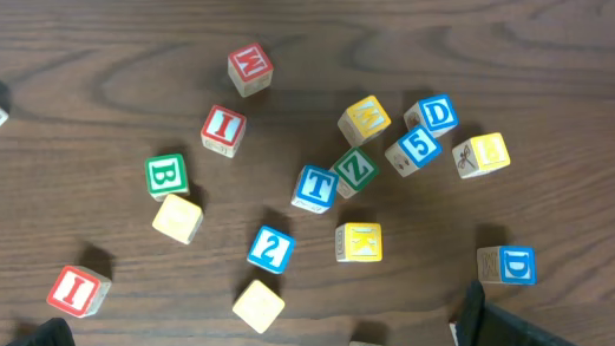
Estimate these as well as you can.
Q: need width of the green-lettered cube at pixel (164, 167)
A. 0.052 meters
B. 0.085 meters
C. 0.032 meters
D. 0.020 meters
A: C
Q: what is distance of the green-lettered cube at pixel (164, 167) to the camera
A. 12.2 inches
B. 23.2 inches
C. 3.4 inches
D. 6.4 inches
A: A
